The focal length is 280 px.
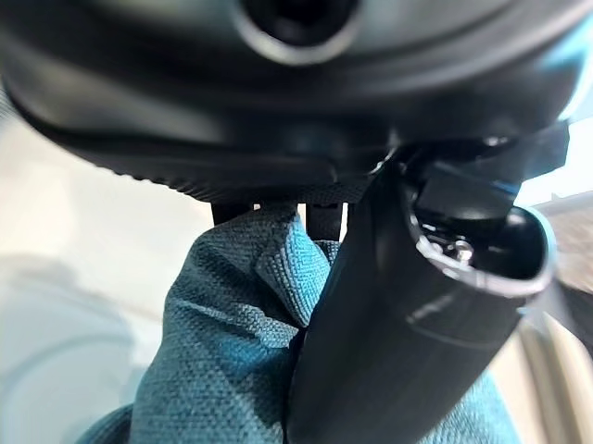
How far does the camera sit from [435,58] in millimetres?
44

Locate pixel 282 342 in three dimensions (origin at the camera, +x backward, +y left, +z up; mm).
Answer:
(-71, 7, -28)

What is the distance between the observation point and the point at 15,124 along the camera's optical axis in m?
0.20

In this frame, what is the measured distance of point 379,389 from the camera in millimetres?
61

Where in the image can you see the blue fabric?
(232, 351)

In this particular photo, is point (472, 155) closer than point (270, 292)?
Yes

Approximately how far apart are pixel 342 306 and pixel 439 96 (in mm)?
45

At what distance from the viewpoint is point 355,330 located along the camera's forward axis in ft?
0.20

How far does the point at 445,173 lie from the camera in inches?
2.14

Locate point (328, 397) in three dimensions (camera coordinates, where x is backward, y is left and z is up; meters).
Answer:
(-0.067, -0.004, -0.039)

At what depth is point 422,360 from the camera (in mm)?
56

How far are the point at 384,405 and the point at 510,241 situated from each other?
4.4 cm

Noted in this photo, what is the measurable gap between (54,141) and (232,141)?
36 millimetres

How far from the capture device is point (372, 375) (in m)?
0.06

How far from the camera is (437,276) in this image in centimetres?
5.0

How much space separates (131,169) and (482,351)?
0.271 ft

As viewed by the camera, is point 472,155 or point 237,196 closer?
point 472,155
